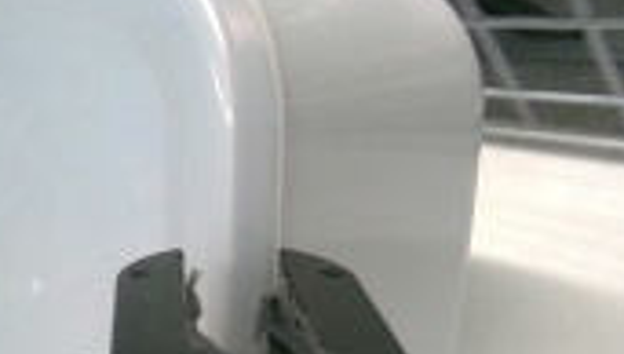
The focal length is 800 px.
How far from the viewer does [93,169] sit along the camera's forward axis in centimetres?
15.2

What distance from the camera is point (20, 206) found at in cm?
17.1

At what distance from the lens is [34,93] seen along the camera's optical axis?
0.162 meters

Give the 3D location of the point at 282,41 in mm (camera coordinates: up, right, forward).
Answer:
(20, -5, 125)

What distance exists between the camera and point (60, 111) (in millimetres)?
158

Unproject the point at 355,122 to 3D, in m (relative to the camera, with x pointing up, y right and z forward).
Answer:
(0.009, 0.007, 0.141)

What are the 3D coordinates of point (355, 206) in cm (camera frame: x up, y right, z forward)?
(-0.6, 0.7, 14.7)

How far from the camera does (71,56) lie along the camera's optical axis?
5.91 inches

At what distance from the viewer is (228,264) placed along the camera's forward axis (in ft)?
0.357

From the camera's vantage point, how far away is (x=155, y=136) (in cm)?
12.8

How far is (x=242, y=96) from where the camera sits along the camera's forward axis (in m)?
0.107

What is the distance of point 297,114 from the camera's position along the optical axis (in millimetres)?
124
